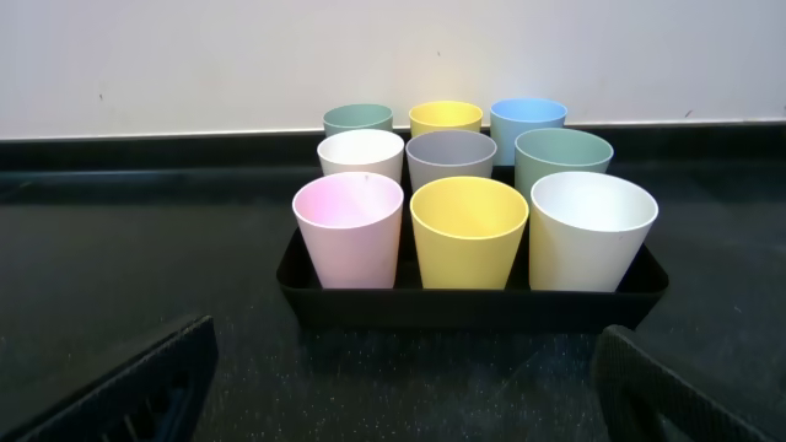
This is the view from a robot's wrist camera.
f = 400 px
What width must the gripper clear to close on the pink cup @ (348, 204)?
6.5 cm
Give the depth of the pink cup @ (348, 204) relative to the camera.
30.6 cm
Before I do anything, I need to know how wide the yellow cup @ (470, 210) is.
6.5 cm
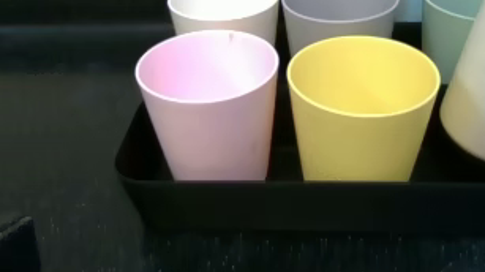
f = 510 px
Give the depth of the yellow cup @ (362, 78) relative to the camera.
29.7 cm
